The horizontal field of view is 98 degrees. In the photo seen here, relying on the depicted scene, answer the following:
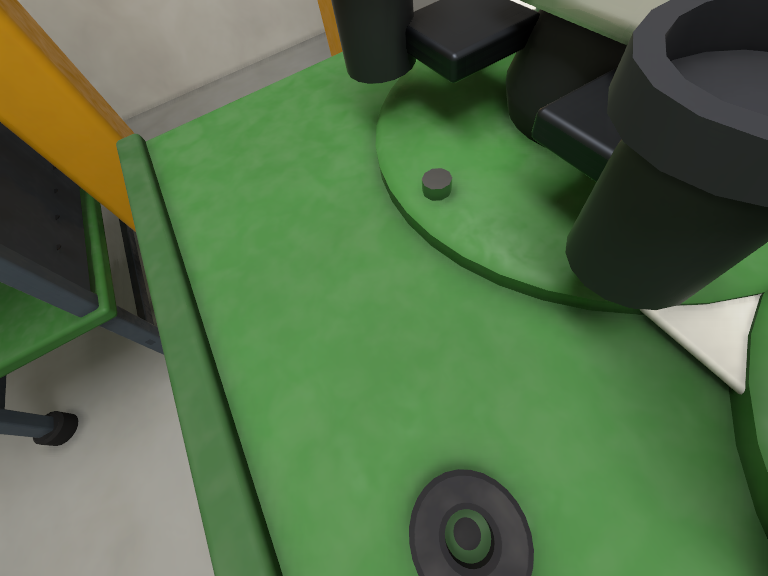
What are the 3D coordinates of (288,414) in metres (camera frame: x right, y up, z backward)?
(-0.106, -0.140, -0.369)

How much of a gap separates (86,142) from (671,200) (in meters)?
1.311

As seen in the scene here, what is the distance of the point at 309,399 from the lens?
14.73 inches

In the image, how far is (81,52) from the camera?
2.071 m

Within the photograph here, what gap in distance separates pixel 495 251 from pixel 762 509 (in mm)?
311

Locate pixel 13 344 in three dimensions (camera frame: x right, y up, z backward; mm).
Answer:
(-1058, -161, -951)

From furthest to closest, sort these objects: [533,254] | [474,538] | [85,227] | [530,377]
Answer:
[85,227]
[533,254]
[530,377]
[474,538]

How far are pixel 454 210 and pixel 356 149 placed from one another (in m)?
0.241

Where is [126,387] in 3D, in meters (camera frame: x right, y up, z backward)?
(-1.057, -0.409, -1.367)

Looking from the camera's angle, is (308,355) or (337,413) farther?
(308,355)

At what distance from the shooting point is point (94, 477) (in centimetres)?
120.8

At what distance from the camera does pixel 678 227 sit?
0.202 m

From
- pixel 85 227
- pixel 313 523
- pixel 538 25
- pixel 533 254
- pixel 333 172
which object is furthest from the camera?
pixel 85 227

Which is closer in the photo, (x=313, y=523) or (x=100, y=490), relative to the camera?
(x=313, y=523)

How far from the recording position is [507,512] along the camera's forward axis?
0.904ft

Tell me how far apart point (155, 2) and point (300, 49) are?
0.930 meters

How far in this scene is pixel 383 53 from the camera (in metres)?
0.462

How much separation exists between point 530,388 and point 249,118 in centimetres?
69.2

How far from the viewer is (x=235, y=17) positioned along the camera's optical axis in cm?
232.6

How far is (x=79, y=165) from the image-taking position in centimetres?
97.5

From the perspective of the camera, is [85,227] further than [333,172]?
Yes

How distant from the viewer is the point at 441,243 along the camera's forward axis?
42.8 centimetres

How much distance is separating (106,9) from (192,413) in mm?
2835
